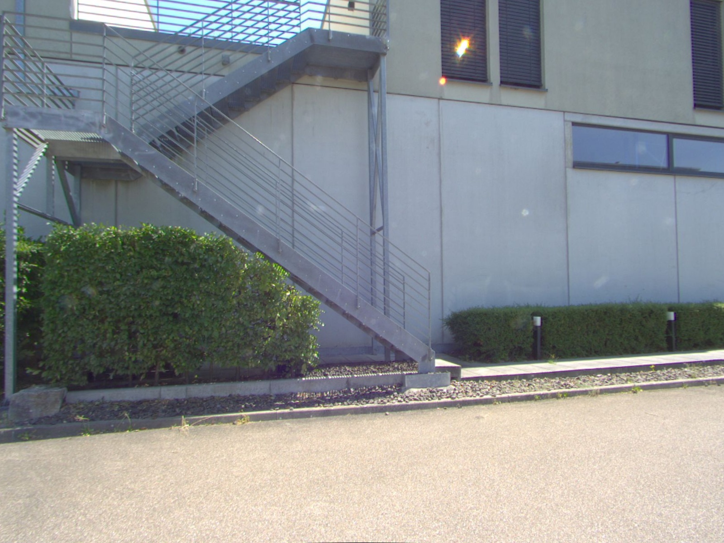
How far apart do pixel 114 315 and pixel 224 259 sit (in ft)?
4.48

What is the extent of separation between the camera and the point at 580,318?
7885 millimetres

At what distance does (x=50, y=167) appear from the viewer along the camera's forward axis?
603 cm

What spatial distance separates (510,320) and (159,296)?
5467 mm

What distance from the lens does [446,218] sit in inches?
343

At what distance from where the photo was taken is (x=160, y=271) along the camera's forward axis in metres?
5.22

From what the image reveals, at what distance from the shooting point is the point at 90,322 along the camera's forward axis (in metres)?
5.06

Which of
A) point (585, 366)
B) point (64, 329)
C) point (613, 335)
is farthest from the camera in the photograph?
point (613, 335)

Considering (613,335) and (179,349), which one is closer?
(179,349)

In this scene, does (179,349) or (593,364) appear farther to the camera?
(593,364)

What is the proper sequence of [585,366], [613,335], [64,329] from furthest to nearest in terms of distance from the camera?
[613,335]
[585,366]
[64,329]

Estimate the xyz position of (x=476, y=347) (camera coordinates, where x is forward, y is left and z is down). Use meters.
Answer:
(7.75, -2.01, 1.28)

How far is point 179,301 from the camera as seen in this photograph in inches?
208

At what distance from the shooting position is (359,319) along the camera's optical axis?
589 cm

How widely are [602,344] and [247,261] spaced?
6416mm

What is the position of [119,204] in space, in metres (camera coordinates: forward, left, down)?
(7.31, 3.99, -1.06)

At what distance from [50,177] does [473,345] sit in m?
6.81

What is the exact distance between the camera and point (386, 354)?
23.5 ft

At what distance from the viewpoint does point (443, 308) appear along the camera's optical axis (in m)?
8.61

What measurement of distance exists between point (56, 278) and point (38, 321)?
4.37 feet

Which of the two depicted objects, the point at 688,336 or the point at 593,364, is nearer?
the point at 593,364

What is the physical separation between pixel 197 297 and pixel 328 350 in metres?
3.13

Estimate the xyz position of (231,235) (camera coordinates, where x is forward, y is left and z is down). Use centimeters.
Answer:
(650, 191, -50)
